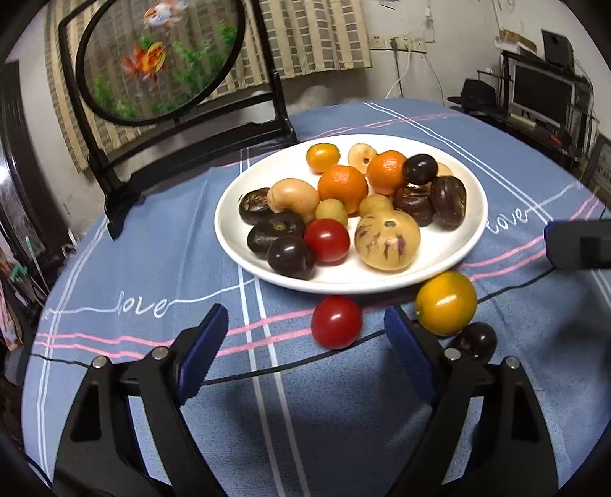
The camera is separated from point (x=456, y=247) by 136 mm.
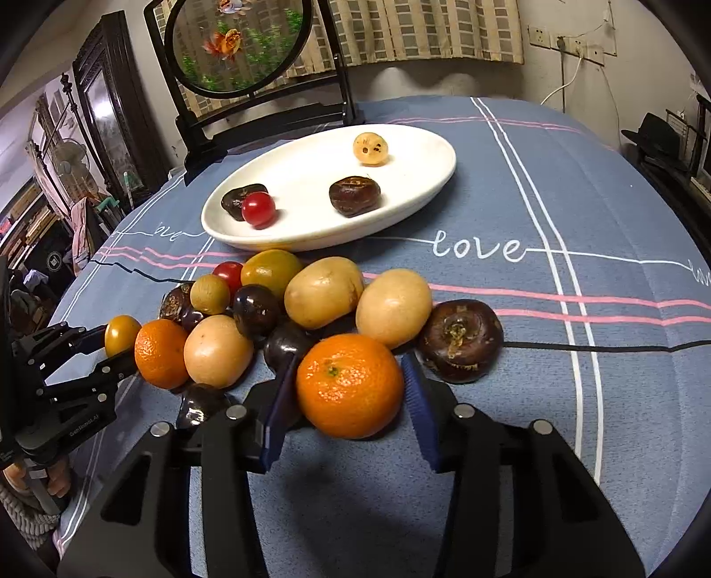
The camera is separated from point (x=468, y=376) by 112 mm.
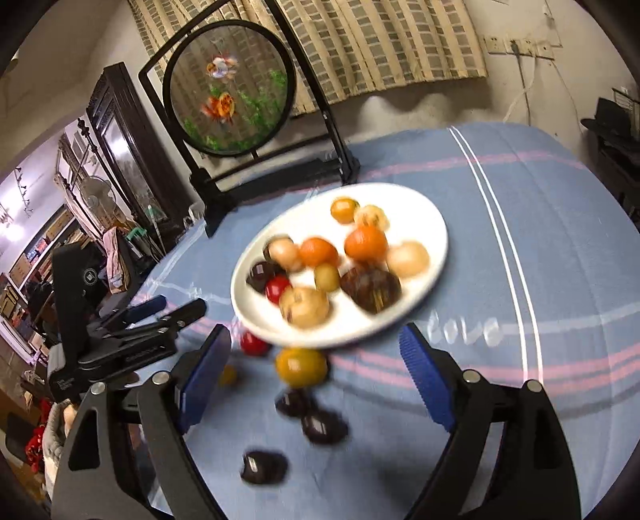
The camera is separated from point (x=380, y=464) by 123 mm.
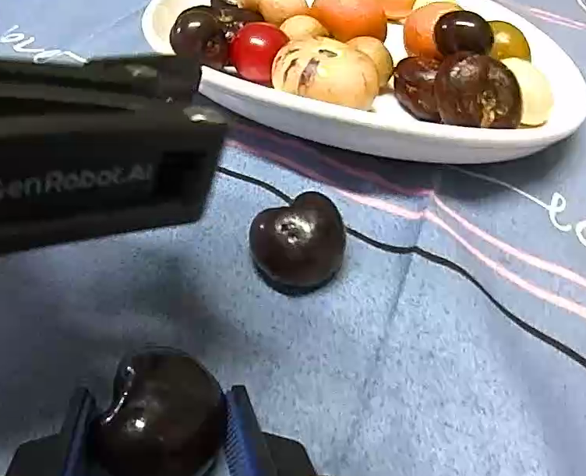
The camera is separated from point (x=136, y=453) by 96 mm.
